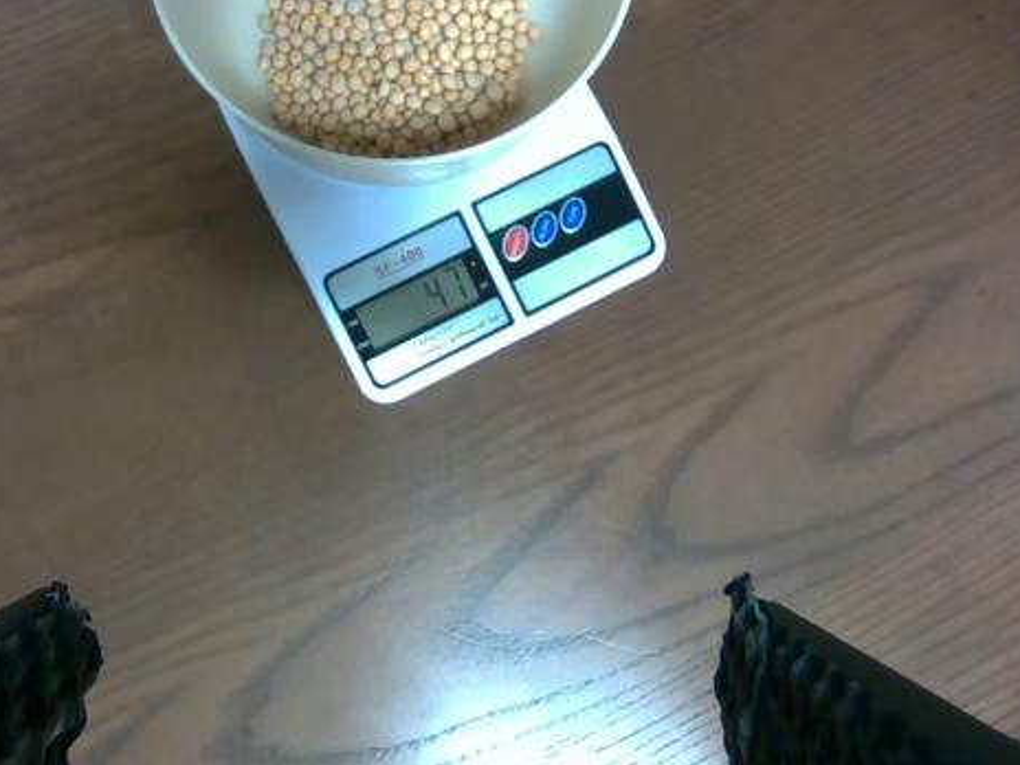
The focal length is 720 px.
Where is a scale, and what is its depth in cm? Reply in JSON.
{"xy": [449, 264], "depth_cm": 31.3}
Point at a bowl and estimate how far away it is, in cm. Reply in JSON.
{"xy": [216, 40], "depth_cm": 27.0}
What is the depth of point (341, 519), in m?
0.32
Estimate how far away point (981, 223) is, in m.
0.34
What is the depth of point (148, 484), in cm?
32.0
